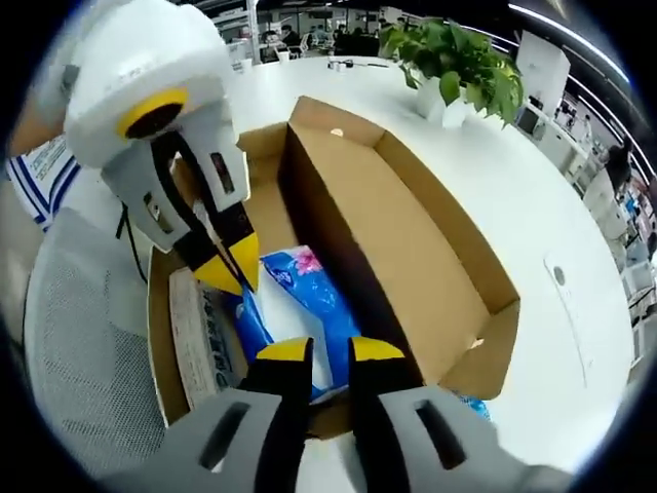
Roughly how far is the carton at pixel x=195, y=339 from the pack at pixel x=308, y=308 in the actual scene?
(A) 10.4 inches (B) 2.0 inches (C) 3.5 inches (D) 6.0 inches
C
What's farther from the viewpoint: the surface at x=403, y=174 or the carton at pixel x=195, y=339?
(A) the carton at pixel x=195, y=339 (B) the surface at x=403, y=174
B
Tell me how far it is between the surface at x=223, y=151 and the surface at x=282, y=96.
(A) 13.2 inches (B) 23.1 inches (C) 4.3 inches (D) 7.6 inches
B
